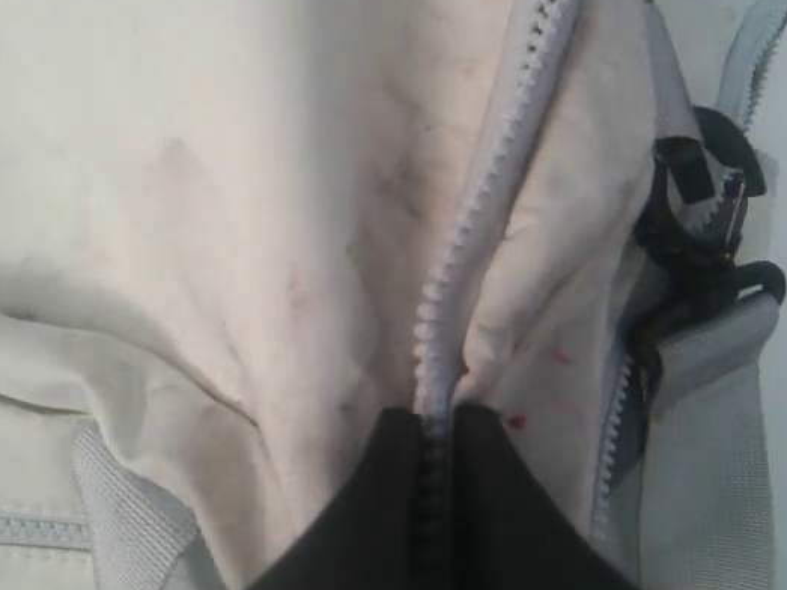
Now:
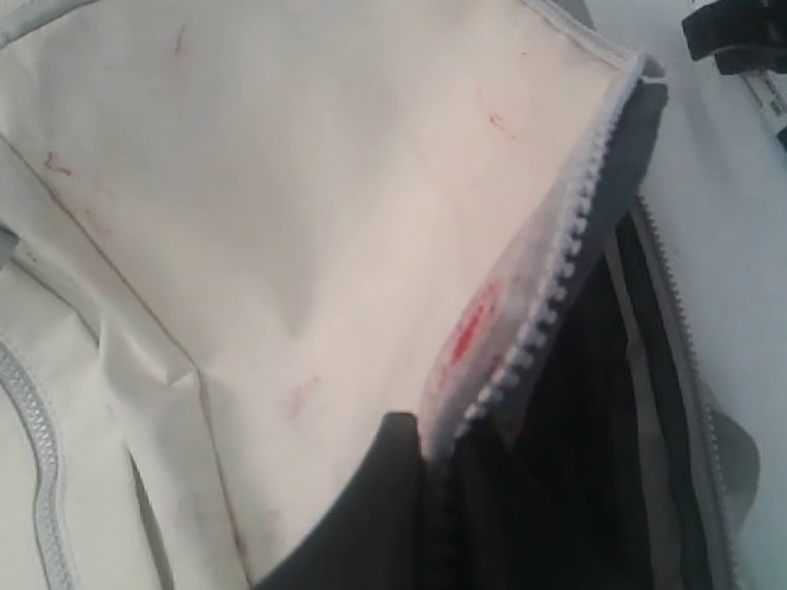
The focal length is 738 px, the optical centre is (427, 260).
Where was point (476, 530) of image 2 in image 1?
on the gripper
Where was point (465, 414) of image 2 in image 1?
moved
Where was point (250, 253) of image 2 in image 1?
out of view
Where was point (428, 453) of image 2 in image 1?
on the gripper
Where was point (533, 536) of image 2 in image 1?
on the gripper
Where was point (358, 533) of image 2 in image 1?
on the gripper
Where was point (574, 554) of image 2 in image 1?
on the gripper
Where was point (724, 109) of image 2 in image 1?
out of view
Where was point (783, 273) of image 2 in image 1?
out of view
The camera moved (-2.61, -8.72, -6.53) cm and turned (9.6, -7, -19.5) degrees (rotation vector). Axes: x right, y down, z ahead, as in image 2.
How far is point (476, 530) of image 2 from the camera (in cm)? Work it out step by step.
Same point in image 1: it moves with the camera, so can't triangulate
Estimated depth ≈ 8.3 cm
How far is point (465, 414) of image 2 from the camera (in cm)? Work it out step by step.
Same point in image 1: it moved, so can't triangulate
Estimated depth ≈ 10.4 cm
